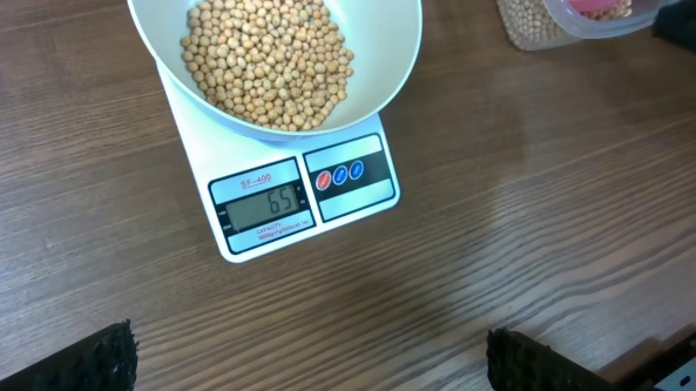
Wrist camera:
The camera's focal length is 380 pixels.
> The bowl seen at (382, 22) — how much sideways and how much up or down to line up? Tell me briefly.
Correction is 0.042 metres to the right and 0.074 metres up.
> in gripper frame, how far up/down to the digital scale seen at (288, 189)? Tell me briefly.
Shift 0.039 metres down.
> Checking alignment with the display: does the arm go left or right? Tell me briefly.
From what I can see, left.
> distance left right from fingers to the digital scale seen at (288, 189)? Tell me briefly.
0.025 metres to the left or so.
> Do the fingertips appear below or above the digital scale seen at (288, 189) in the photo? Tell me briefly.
The fingertips appear below the digital scale seen at (288, 189) in the photo.
